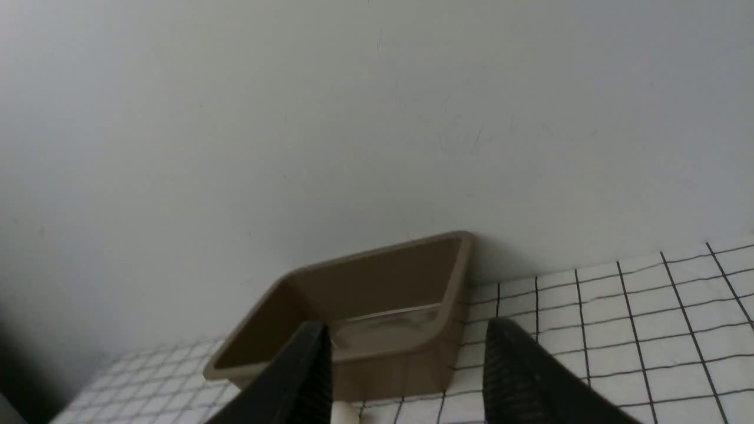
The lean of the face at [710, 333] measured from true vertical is 90 deg.
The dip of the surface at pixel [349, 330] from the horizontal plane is 1 deg.
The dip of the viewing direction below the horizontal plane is 18 deg.
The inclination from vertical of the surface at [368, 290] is 1 deg.
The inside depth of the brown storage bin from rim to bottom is 9.3 cm.
